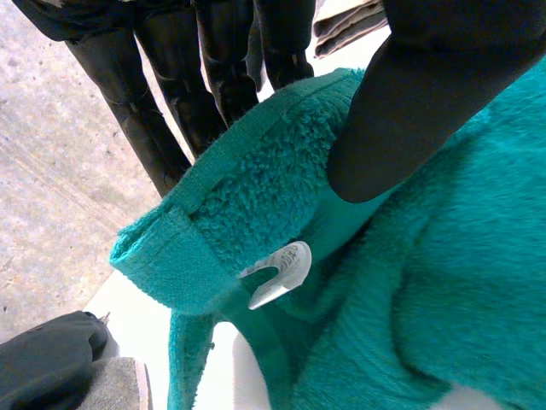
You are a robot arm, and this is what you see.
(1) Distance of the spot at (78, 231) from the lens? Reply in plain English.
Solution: The spot at (78, 231) is at a depth of 606 millimetres.
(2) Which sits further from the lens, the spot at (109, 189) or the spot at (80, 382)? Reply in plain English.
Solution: Between the spot at (80, 382) and the spot at (109, 189), the one lying at greater depth is the spot at (109, 189).
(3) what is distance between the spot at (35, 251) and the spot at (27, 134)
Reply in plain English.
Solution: The direct distance between the spot at (35, 251) and the spot at (27, 134) works out to 199 millimetres.
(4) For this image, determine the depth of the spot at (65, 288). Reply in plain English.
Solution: The spot at (65, 288) appears at a camera distance of 588 millimetres.
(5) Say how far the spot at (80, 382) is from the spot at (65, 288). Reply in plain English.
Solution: The distance of the spot at (80, 382) from the spot at (65, 288) is about 354 millimetres.
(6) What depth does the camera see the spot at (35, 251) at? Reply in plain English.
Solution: The distance from the camera to the spot at (35, 251) comes out to 563 millimetres.
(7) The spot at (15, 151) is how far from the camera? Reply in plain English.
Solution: The range from the camera to the spot at (15, 151) is 552 millimetres.
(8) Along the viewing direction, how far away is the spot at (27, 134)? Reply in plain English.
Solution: The camera is separated from the spot at (27, 134) by 563 millimetres.
